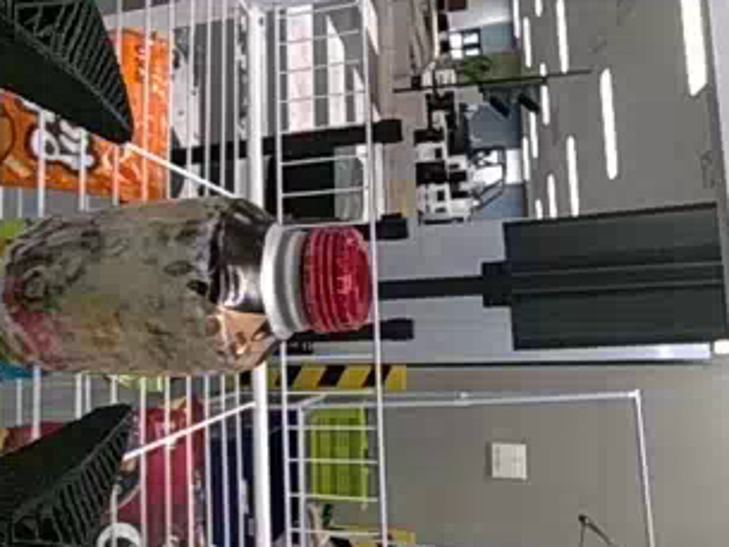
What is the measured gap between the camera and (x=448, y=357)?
6.590ft

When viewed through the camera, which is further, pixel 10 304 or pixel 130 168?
pixel 130 168

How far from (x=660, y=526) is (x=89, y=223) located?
85.19 inches

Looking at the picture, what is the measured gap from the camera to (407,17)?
25.490ft

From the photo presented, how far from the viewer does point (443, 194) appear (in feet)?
29.65

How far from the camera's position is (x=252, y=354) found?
0.18 meters

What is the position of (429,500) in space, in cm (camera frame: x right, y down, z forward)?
(24.1, 85.9, 196.5)

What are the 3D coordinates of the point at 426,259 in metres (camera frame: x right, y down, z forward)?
(0.244, -0.057, 2.079)

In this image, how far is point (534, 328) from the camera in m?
1.32

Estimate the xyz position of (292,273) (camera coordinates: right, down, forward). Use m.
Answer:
(-0.024, 0.000, 0.173)

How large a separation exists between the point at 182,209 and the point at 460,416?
6.312 ft

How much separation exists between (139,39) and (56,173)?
0.457 feet

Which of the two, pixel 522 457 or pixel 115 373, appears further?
pixel 522 457

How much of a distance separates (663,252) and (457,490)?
1170 mm

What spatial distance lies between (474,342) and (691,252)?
896mm

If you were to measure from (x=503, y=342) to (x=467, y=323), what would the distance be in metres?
0.15

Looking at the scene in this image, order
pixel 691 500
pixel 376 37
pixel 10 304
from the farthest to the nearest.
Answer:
pixel 376 37, pixel 691 500, pixel 10 304

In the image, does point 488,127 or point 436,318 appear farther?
point 488,127

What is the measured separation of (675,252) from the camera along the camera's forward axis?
122.8cm

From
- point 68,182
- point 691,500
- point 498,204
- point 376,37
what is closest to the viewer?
point 68,182

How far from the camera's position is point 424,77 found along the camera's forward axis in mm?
8528

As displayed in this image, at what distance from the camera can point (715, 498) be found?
178.6cm

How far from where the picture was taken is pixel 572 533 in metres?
1.83
